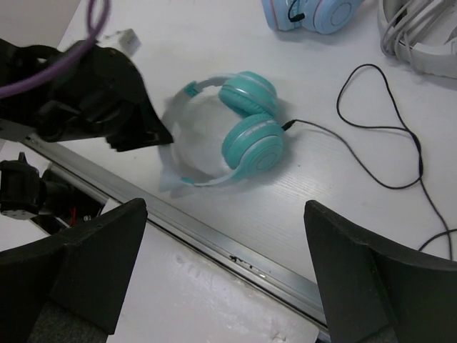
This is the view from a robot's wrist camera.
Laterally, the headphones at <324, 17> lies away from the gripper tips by 126 mm right.
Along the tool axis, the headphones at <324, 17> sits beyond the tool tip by 320 mm.
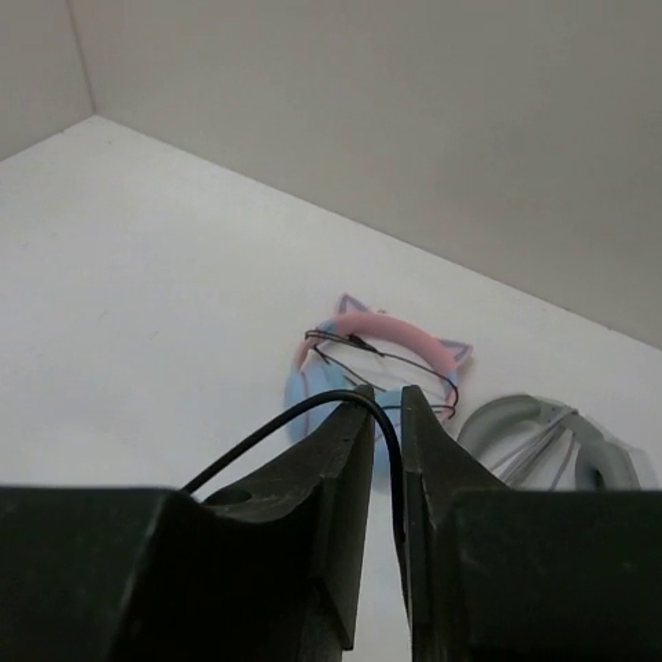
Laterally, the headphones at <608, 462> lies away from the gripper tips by 192 mm right.
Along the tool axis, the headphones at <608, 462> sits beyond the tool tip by 146 mm.
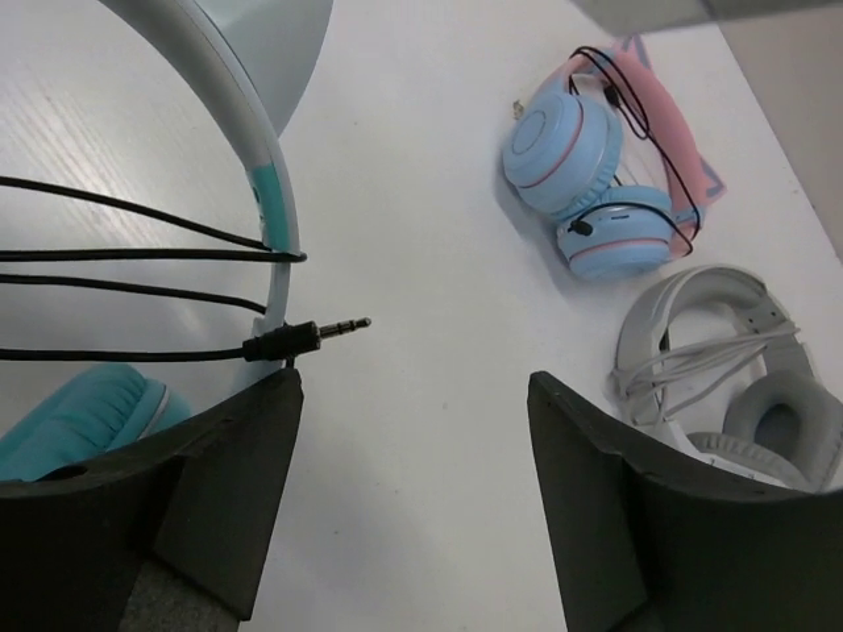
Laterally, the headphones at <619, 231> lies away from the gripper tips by 126 mm right.
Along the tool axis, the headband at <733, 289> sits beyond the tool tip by 217 mm.
